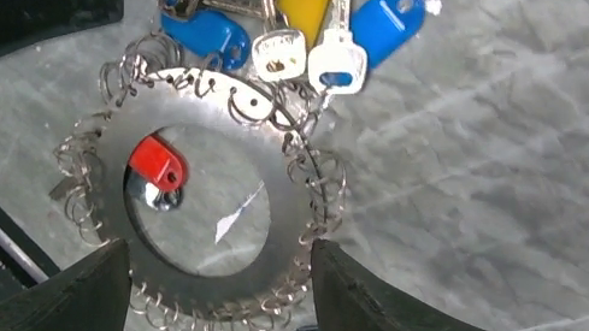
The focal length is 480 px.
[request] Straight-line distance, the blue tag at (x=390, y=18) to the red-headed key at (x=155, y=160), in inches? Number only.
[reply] 5.3
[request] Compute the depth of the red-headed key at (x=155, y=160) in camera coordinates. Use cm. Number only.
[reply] 25.2
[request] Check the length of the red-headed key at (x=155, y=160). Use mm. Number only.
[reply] 33
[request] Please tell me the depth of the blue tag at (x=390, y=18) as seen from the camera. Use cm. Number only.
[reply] 18.7
